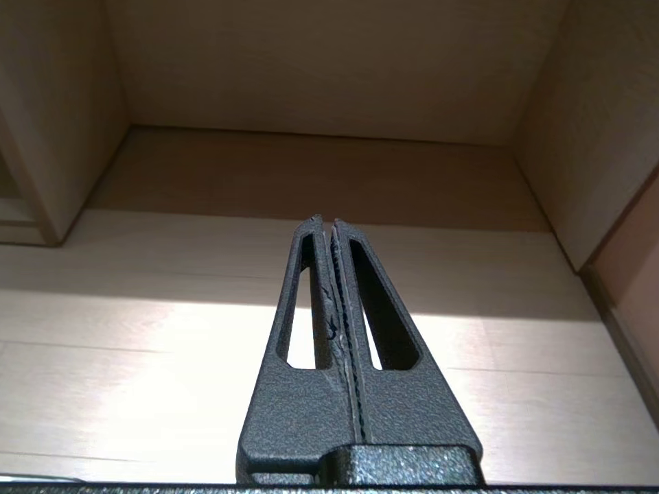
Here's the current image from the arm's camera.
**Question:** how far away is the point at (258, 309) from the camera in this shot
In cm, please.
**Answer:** Roughly 90.7 cm

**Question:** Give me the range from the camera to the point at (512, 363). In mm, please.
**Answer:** Roughly 874 mm

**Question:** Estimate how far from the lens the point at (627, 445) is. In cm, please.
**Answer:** Roughly 77.9 cm

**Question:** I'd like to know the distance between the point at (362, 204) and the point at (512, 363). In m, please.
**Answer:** Roughly 0.518 m

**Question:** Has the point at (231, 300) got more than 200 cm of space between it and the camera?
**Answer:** No

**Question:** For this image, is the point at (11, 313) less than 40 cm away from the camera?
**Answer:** No

